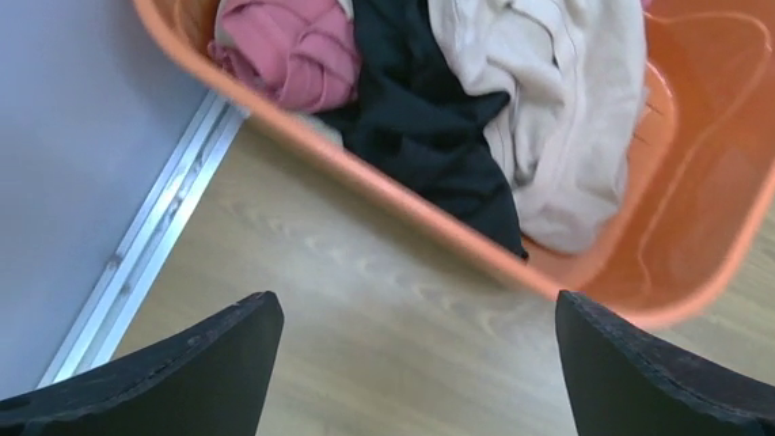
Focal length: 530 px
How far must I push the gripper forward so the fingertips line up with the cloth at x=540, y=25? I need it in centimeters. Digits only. 24.1
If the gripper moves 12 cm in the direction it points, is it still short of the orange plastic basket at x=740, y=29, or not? yes
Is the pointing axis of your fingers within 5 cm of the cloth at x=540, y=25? no
